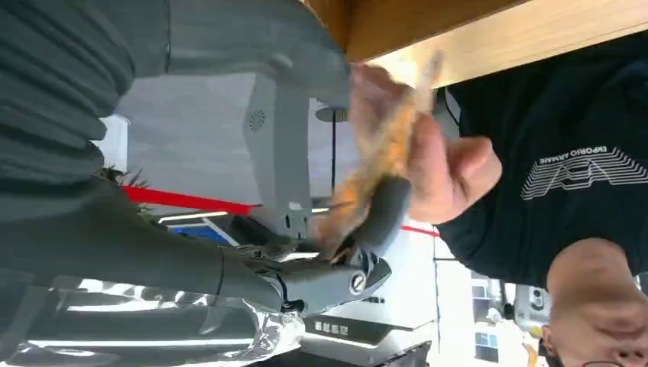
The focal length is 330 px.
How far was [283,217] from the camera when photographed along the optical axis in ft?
3.980

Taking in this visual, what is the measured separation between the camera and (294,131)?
1370 mm

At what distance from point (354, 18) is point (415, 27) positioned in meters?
0.055

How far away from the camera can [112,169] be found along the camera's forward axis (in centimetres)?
257.1

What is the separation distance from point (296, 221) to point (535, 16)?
3.629 feet

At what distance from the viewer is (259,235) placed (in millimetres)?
1187

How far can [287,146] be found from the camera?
1320 millimetres

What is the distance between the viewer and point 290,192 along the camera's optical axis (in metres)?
1.279

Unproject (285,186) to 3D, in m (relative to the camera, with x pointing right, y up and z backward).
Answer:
(-0.149, -0.001, -1.262)

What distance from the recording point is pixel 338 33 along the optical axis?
248mm

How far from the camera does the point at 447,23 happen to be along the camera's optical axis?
0.687 ft

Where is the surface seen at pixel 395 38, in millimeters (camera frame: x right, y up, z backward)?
(50, 103, -231)

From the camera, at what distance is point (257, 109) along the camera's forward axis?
1.370 m

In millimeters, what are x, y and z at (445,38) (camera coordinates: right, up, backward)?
(81, 100, -222)
